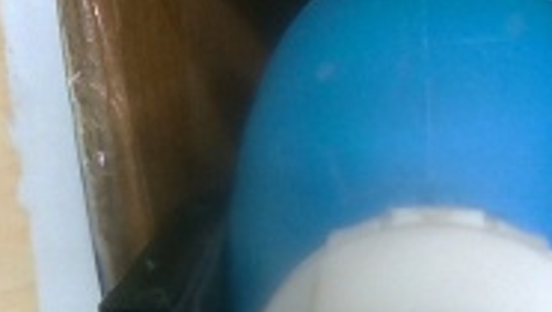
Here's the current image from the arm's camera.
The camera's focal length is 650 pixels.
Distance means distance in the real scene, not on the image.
Prompt: What's the as-the-crow-flies distance from pixel 72,40 to pixel 25,10?
Response: About 21.4 cm.

Prompt: How far away does pixel 428,304 sit from the point where this was shot?
Response: Pixel 428,304 sits about 6.1 cm away.

Prompt: What depth does the camera see pixel 25,10 at?
Response: It's about 28.2 cm away.

Prompt: Depth of pixel 155,46 from the viewer?
Response: I'd estimate 10.2 cm.

Prompt: Give me the range from the camera to pixel 22,206.
Response: Its depth is about 29.1 cm.

Prompt: Next: pixel 206,158 or pixel 13,257, which is closer to the camera?
Response: Looks like pixel 206,158.

Prompt: Please compute the straight-line distance between pixel 22,206 and pixel 428,304.
Response: ~26.0 cm

Prompt: How far apart, point to point, are pixel 206,158 and pixel 155,46?
Response: Approximately 1.9 cm.

